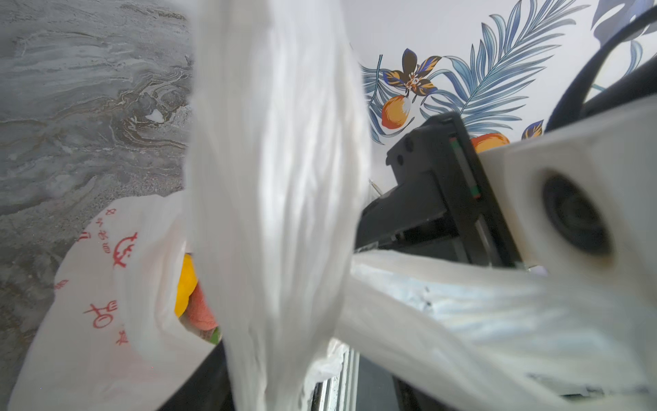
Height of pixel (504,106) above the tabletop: 36.8 centimetres
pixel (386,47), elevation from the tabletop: 21.9 centimetres
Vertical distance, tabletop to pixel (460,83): 31.2 centimetres
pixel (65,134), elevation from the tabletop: 0.0 centimetres
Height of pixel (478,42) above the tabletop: 36.5 centimetres
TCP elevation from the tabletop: 24.2 centimetres
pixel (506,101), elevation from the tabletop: 37.5 centimetres
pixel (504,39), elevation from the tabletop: 40.2 centimetres
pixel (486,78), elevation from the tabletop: 35.6 centimetres
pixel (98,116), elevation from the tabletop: 0.0 centimetres
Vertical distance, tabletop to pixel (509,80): 39.0 centimetres
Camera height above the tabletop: 31.6 centimetres
